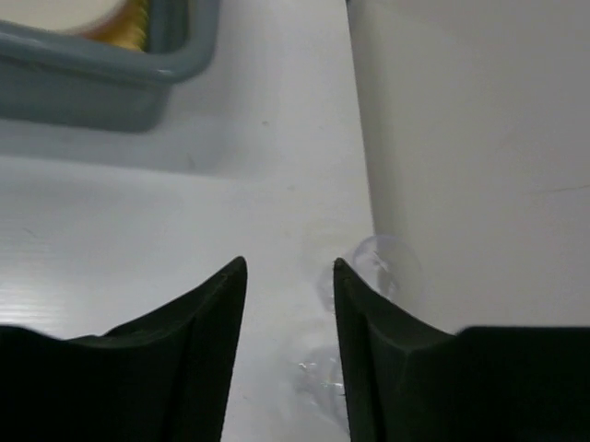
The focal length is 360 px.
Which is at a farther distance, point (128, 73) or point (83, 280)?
point (83, 280)

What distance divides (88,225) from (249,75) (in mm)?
262

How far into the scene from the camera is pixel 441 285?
38.9 centimetres

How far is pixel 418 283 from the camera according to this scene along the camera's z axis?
41.9cm

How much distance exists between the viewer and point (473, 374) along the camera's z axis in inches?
1.27

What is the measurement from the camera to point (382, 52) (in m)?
0.53

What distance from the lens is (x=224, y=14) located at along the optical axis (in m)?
0.47

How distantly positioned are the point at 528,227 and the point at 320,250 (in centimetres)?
20.9

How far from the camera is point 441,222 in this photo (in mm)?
399

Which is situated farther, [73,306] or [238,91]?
[238,91]

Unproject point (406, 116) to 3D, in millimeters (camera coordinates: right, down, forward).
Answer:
(133, -132, 466)

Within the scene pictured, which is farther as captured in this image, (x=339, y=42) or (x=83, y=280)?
(x=339, y=42)

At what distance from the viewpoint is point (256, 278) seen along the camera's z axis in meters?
0.38

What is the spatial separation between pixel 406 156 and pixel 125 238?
337 mm

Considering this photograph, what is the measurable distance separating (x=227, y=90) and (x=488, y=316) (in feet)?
1.23

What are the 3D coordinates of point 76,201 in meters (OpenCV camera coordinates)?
(-0.208, -0.016, 0.330)

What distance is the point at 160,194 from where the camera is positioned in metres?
0.36

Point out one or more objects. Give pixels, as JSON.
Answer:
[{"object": "small clear cup", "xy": [380, 262]}]
